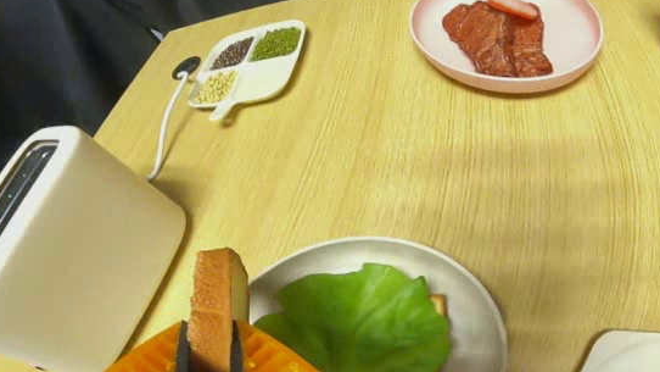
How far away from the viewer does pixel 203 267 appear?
16.1 centimetres

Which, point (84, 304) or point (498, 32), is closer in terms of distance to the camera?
point (84, 304)

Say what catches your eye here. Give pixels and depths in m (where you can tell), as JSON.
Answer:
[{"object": "boxy cream toaster", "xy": [67, 259], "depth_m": 0.235}, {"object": "round pale plate", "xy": [480, 321], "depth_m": 0.201}, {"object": "pink plate", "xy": [565, 39]}, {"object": "wooden table", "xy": [516, 172], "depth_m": 0.271}]

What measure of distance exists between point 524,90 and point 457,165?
0.091 m

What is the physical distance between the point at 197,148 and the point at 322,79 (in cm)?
16.3

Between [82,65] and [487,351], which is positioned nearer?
[487,351]

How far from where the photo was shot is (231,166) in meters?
0.386

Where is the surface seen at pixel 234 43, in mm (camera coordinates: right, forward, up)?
(-126, 518, 231)

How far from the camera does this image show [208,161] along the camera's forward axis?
0.402m

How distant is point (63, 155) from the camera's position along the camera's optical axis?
0.230 meters

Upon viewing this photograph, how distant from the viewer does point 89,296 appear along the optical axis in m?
0.252

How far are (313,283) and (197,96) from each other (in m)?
0.325

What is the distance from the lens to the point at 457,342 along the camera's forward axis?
0.688ft

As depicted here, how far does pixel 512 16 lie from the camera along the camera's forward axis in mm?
310

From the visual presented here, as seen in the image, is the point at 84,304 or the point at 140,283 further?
the point at 140,283

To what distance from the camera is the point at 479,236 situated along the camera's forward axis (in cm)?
25.6

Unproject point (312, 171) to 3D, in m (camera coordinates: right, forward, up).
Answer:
(-0.015, 0.346, 0.014)

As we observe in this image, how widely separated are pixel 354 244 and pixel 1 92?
2.945 ft
